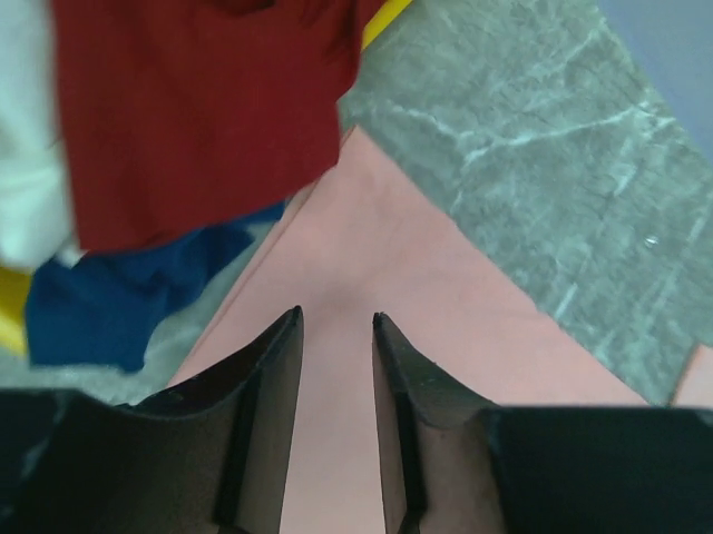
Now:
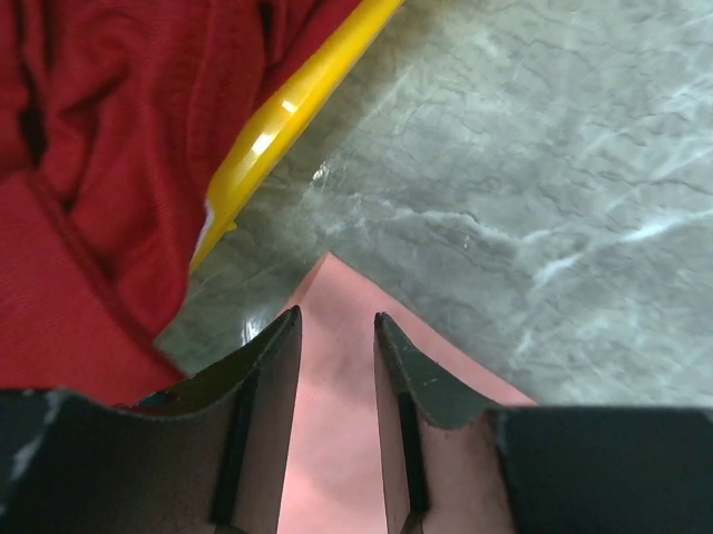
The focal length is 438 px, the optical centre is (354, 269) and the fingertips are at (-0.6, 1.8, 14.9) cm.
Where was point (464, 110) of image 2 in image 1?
[433, 54]
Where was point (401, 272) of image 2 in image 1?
[394, 145]
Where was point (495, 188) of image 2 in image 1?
[446, 102]
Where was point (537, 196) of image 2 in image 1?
[468, 110]
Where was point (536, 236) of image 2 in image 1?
[466, 134]
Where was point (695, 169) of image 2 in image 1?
[542, 109]
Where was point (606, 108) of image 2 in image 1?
[503, 67]
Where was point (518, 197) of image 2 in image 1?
[458, 110]
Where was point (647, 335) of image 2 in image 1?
[519, 200]
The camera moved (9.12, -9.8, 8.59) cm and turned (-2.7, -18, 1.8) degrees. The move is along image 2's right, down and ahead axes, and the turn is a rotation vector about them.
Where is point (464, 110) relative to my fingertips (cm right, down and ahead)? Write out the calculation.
Same point in image 1: (433, 54)
Lens distortion: small
Corrected for the turn = (433, 54) rotated by (2.7, 18, -1.8) degrees = (585, -4)
Disparity in x = 585 − 464 = 121 px
Pixels from centre = 585 − 354 = 231 px
Depth = (focal length × move right − pixels from centre × move ahead) / disparity = (438 × 9.12 − 231 × 8.59) / 121 = (3994.56 − 1984.29) / 121 = 2010.27 / 121 = 16.6 cm
Right of the camera = (x − centre x) × depth / focal length = (464 − 354) × 16.6 / 438 = 4.2 cm
Down from the camera = (y − centre y) × depth / focal length = (110 − 269) × 16.6 / 438 = -6.0 cm
Offset = (right, down, depth) − fingertips = (4.2, -6.0, 16.6) − (-0.6, 1.8, 14.9) = (4.8, -7.8, 1.7) cm
Between the fingers? no
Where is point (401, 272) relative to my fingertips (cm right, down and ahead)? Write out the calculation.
Same point in image 1: (394, 145)
Lens distortion: small
Corrected for the turn = (394, 145) rotated by (2.7, 18, -1.8) degrees = (539, 107)
Disparity in y = 107 − 272 = -165 px
Pixels from centre = 107 − 269 = -162 px
Depth = (focal length × move down − pixels from centre × move ahead) / disparity = (438 × (-9.8) − (-162) × 8.59) / (-165) = (-4292.4 − (-1391.58)) / (-165) = -2900.82 / (-165) = 17.6 cm
Right of the camera = (x − centre x) × depth / focal length = (401 − 354) × 17.6 / 438 = 1.9 cm
Down from the camera = (y − centre y) × depth / focal length = (272 − 269) × 17.6 / 438 = 0.1 cm
Offset = (right, down, depth) − fingertips = (1.9, 0.1, 17.6) − (-0.6, 1.8, 14.9) = (2.5, -1.7, 2.7) cm
Between the fingers? no
